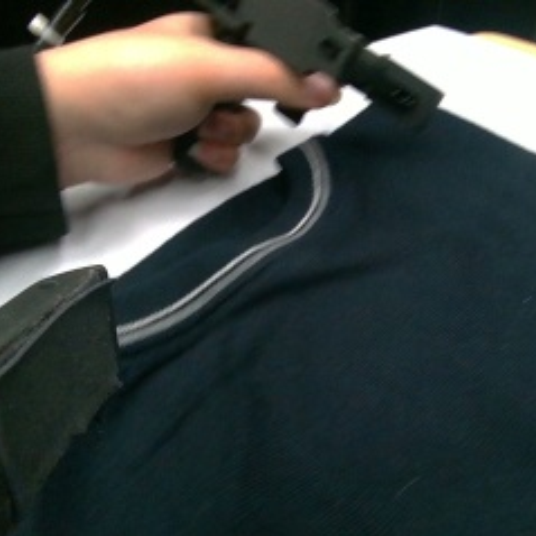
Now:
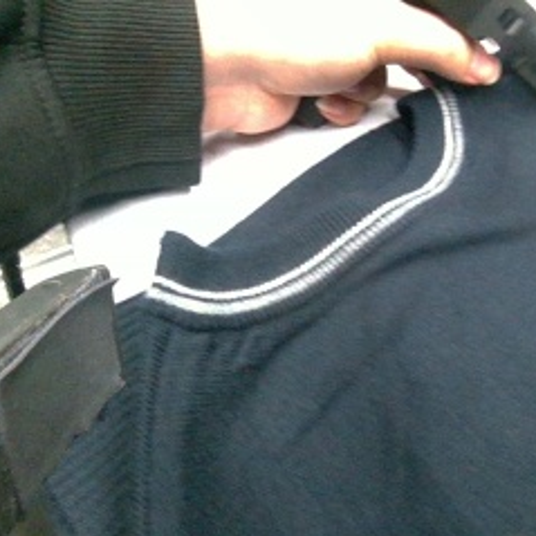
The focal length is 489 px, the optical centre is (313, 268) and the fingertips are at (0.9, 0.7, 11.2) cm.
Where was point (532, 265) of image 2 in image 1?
[377, 295]
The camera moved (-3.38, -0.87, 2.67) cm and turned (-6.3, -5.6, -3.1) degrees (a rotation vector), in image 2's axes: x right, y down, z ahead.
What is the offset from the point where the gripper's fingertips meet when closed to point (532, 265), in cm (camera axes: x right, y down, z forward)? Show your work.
Match in image 1: (377, 295)
Lens distortion: small
With the camera's turn undone = (377, 295) rotated by (6.3, 5.6, 3.1) degrees = (426, 246)
Parallax in x = 426 - 532 = -106 px
Pixels from centre = 426 - 313 = 113 px
Depth = (focal length * move right - pixels from centre * move ahead) / parallax = (489 * (-3.38) - 113 * 2.67) / (-106) = (-1652.82 - 301.71) / (-106) = -1954.53 / (-106) = 18.4 cm
Right of the camera = (x - centre x) * depth / focal length = (532 - 313) * 18.4 / 489 = 8.2 cm
Down from the camera = (y - centre y) * depth / focal length = (265 - 268) * 18.4 / 489 = -0.1 cm
From the fingertips = (right, down, depth) - fingertips = (8.2, -0.1, 18.4) - (0.9, 0.7, 11.2) = (7.3, -0.8, 7.2) cm
If I closed now, would that point be between the fingertips? no
